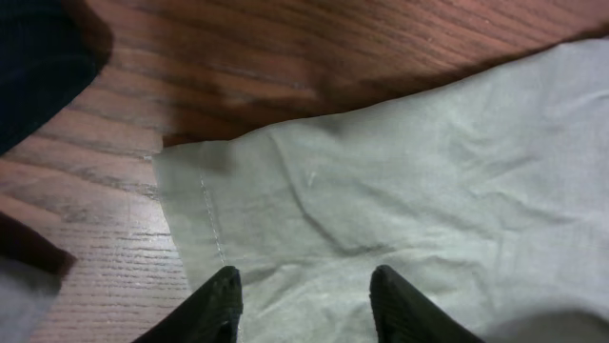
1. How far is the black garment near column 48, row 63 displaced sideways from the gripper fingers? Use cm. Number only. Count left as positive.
8
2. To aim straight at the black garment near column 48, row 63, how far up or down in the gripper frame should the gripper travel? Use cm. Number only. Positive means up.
6
